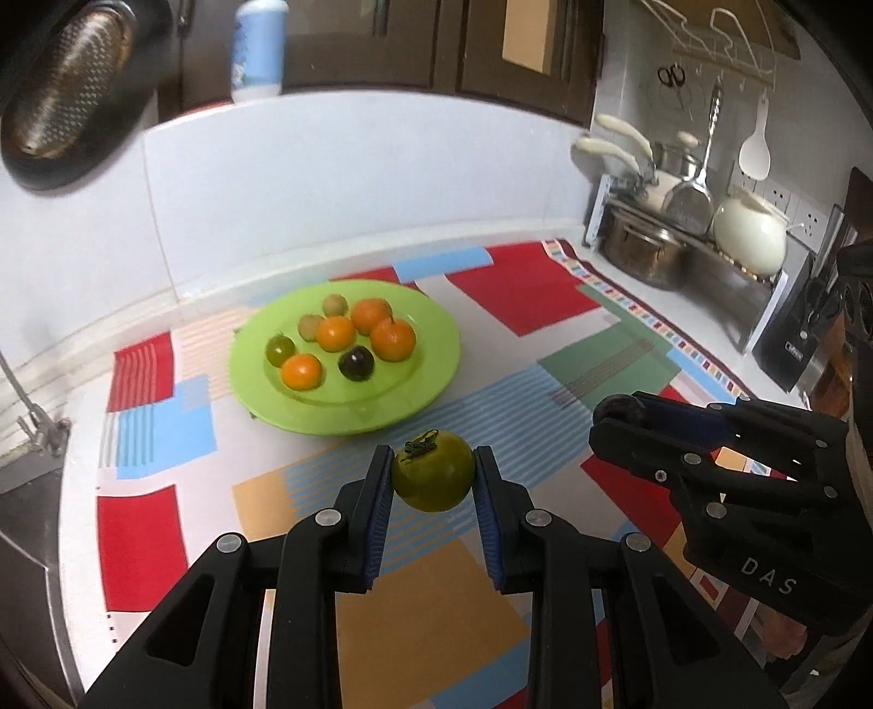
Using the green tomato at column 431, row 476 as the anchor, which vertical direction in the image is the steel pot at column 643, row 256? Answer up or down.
Up
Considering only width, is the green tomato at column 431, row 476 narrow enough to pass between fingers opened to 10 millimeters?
Nope
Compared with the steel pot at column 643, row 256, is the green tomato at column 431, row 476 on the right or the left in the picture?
Left
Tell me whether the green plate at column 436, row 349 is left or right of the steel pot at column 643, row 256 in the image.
Left
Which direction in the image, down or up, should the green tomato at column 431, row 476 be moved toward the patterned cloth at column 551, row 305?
Up
